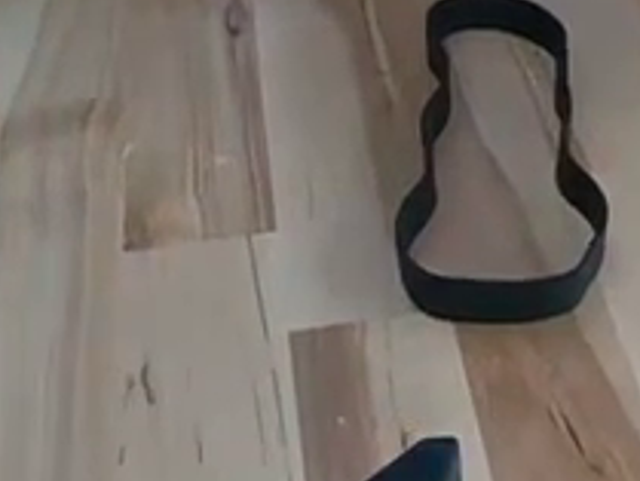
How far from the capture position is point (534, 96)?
0.340m

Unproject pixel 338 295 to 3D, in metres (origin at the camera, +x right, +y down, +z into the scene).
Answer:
(0.006, 0.016, 0.284)

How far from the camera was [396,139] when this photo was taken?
0.330 metres

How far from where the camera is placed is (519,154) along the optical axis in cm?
31.8

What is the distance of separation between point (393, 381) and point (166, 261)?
0.260ft

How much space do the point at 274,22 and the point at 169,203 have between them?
9.9cm

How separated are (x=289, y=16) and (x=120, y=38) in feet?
0.196

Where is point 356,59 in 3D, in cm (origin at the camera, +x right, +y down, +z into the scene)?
(1.5, -6.4, 36.3)

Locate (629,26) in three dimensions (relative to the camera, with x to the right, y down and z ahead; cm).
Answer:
(11.6, -8.1, 36.5)

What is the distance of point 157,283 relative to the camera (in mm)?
295

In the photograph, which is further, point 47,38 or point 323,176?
point 47,38

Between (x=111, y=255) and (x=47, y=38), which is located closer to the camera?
(x=111, y=255)

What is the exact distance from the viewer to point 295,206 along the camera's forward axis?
0.312 meters

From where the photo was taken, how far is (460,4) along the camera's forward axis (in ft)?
1.198

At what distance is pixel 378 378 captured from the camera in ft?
0.857

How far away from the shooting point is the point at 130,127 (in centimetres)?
34.6

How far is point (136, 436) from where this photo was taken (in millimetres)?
258

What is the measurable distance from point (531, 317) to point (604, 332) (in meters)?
0.021

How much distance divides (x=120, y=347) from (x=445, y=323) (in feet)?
0.282
